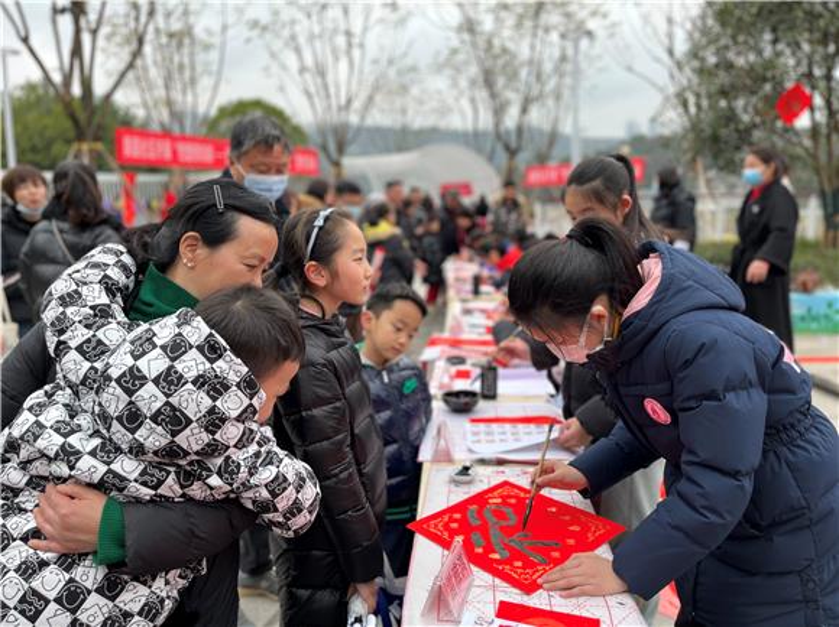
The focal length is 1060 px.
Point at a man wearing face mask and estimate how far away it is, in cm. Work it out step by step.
Location: (262, 161)
Endpoints: (246, 116), (278, 253)
Size in the image = sqrt((278 - 246)**2 + (253 - 116)**2) = 141 px
Real size ~ 41.5 cm
Distance = focal length * real size / size in the image = 1060 * 41.5 / 141 = 312.0 cm
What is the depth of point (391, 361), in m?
2.87
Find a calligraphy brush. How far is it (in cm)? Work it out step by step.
Location: (537, 477)
Endpoints: (522, 530), (551, 422)
Size in the image = sqrt((551 - 522)**2 + (530 - 422)**2) = 112 px
Real size ~ 23.2 cm
Distance = focal length * real size / size in the image = 1060 * 23.2 / 112 = 219.6 cm
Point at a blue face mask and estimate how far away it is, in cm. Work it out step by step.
Location: (265, 184)
Endpoints: (243, 179), (284, 189)
Size in the image = sqrt((284 - 243)**2 + (189 - 179)**2) = 42 px
Real size ~ 12.3 cm
Distance = focal length * real size / size in the image = 1060 * 12.3 / 42 = 310.4 cm
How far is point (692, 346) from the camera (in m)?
1.81
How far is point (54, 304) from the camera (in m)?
1.96
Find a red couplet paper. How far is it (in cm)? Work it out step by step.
Location: (509, 538)
Endpoints: (408, 526), (619, 532)
Size in the image = sqrt((619 - 408)**2 + (532 - 526)**2) = 211 px
Real size ~ 42.9 cm
Distance = focal length * real size / size in the image = 1060 * 42.9 / 211 = 215.5 cm
